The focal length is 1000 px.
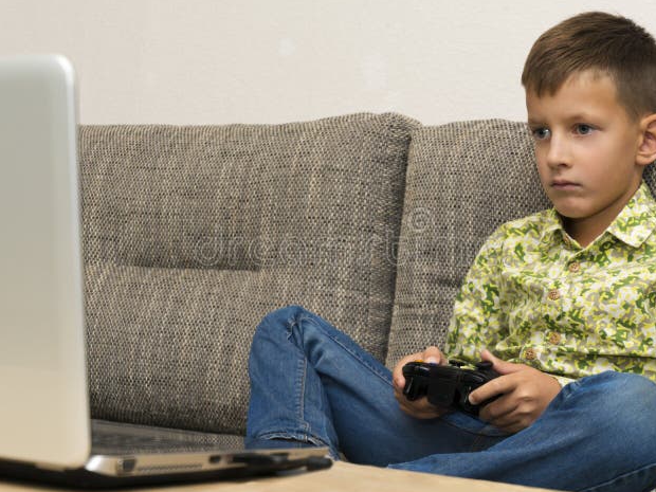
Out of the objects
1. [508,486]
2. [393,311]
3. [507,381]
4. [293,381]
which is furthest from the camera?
[393,311]

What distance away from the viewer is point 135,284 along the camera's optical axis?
1859 mm

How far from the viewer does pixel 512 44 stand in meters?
1.87

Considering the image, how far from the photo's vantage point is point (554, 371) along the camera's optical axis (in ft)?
4.36

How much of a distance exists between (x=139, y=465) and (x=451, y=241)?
100cm

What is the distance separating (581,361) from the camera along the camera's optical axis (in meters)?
1.33

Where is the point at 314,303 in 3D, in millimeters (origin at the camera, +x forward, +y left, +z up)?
(1681, 22, -96)

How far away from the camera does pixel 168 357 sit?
1.76 m

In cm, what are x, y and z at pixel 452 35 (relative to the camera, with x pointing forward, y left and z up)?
(195, -24, 41)

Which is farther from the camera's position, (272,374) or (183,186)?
(183,186)

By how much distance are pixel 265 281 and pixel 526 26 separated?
2.24 feet

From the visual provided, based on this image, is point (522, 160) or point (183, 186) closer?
point (522, 160)

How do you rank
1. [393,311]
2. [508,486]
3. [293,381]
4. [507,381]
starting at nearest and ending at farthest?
[508,486], [507,381], [293,381], [393,311]

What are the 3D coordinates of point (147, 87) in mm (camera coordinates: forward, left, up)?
(2387, 430, 378)

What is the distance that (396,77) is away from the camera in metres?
2.02

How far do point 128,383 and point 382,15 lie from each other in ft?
2.92

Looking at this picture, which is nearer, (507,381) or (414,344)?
(507,381)

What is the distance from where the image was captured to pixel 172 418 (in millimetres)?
1737

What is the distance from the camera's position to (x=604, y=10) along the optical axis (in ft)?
5.80

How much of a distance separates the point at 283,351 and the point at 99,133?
81 cm

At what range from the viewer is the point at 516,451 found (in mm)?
1076

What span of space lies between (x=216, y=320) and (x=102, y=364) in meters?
0.24

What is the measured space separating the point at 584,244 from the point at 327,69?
0.86 meters
